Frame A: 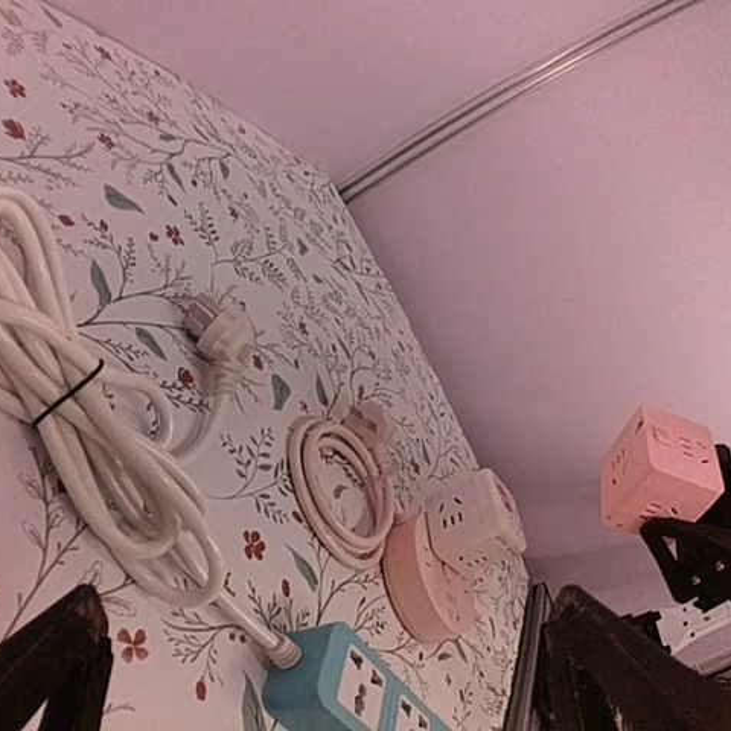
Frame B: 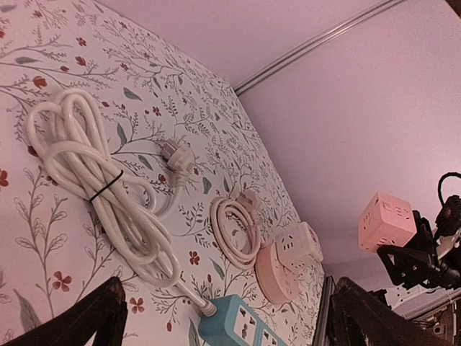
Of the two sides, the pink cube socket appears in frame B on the right.
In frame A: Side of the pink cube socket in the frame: right.
